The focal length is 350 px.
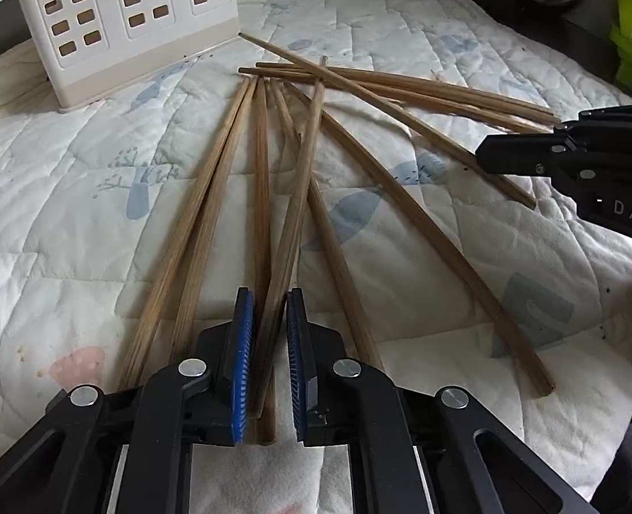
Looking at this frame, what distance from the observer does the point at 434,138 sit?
0.190 metres

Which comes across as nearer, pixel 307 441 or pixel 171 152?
pixel 307 441

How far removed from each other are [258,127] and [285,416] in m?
0.156

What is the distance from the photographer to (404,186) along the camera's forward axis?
17.3cm

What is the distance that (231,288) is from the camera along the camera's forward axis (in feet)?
0.455

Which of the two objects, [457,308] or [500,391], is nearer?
[500,391]

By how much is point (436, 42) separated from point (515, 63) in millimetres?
85

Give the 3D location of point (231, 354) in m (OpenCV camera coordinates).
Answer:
(-0.020, 0.024, 0.083)

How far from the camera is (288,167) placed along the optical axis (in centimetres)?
17.7

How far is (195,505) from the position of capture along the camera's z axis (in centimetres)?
9.1

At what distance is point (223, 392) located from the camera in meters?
0.073

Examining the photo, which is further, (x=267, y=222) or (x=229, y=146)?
(x=229, y=146)

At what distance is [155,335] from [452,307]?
117 mm

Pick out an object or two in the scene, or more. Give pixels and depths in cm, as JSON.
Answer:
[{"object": "cream utensil holder", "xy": [131, 6], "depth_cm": 19.3}]

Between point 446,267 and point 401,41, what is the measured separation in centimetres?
24.5

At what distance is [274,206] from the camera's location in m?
0.162

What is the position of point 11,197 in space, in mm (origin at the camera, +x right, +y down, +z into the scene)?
(-196, -32, 163)

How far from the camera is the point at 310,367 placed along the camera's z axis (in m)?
0.081
